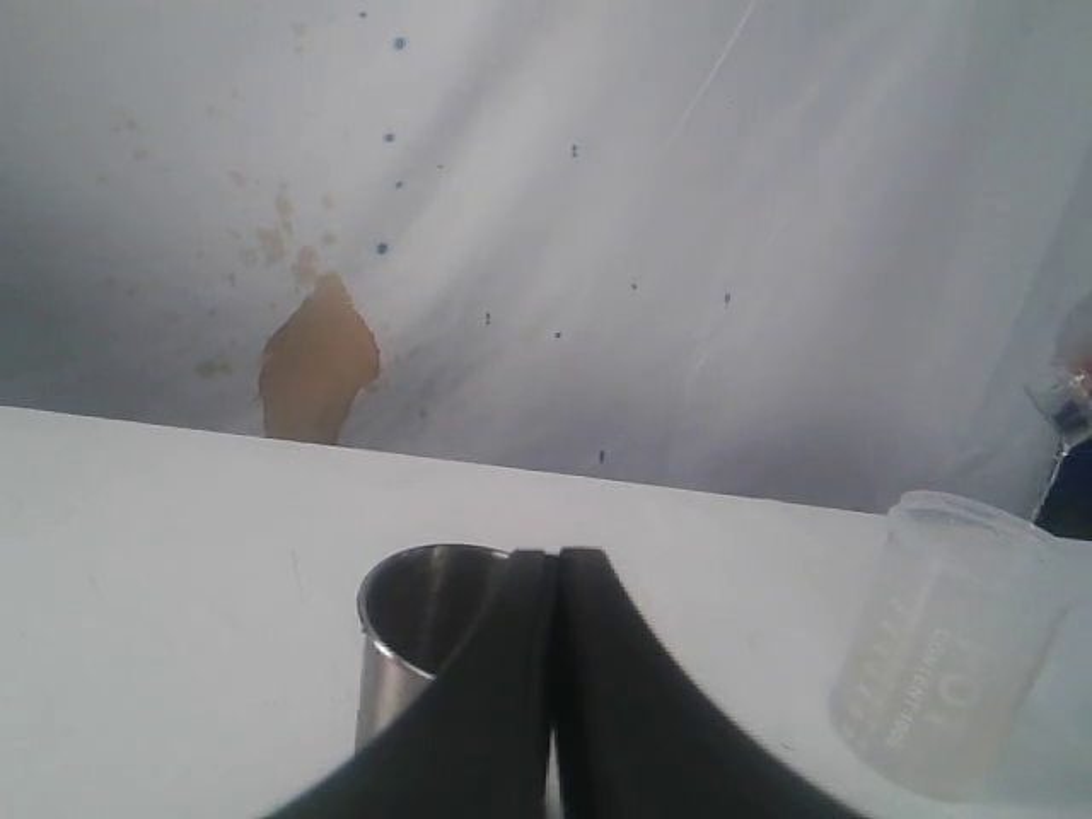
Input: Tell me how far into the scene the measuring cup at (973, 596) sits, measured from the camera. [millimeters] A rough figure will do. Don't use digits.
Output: Four hundred twenty-three millimetres
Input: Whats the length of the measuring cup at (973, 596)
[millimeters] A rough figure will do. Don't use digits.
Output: One hundred sixty-two millimetres
